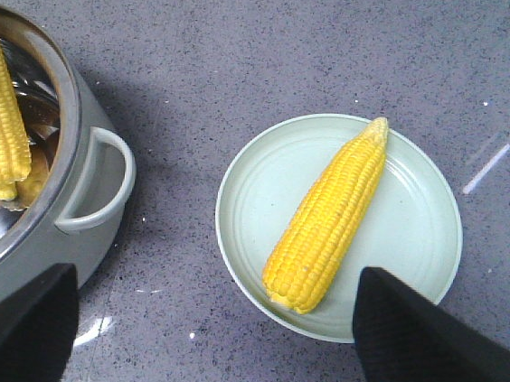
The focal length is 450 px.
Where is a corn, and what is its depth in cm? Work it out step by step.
Location: (304, 263)
Edge pixels: (305, 197), (358, 224)
Size in pixels = sqrt((358 - 305)^2 + (224 - 197)^2) = 59 px
Physical size ≈ 4.6 cm
Depth = focal length * physical size / size in pixels = 450 * 4.6 / 59 = 35.1 cm
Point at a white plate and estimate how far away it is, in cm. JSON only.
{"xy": [408, 236], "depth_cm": 38.3}
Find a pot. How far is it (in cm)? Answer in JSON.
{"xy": [69, 227], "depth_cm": 28.3}
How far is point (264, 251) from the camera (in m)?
0.385
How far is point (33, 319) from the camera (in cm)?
9.2
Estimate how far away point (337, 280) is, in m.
0.374
